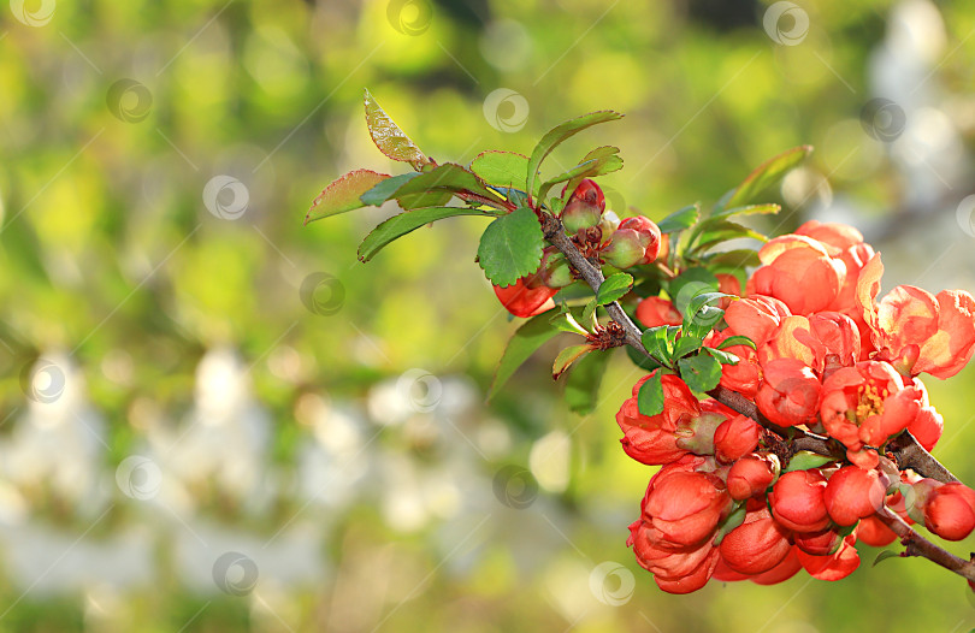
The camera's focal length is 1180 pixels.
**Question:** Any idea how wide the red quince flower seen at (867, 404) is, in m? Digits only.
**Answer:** 0.026

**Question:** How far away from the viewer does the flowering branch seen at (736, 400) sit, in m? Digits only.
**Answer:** 0.325

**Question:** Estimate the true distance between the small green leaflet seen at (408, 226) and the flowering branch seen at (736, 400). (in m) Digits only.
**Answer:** 0.102

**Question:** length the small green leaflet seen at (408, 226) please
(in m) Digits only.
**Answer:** 0.036

